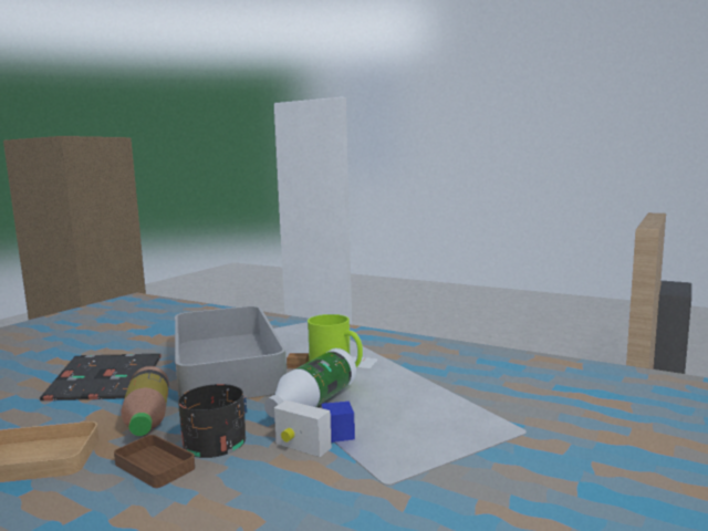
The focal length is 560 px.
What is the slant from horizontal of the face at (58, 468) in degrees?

90

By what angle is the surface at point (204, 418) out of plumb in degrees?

0

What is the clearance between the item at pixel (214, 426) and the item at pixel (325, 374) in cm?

3.3

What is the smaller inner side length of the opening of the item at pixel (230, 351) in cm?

17.7

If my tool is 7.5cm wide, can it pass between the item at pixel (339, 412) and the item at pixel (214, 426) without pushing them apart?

yep

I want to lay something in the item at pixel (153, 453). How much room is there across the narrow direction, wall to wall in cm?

5.8

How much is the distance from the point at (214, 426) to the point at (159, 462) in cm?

8.6

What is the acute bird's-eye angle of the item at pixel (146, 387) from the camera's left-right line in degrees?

75

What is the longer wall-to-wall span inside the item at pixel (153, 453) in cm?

10.0

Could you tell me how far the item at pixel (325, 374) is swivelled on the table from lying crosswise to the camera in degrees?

59

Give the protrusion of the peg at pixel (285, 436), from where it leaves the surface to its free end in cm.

1.1

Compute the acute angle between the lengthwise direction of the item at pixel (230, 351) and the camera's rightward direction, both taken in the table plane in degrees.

72

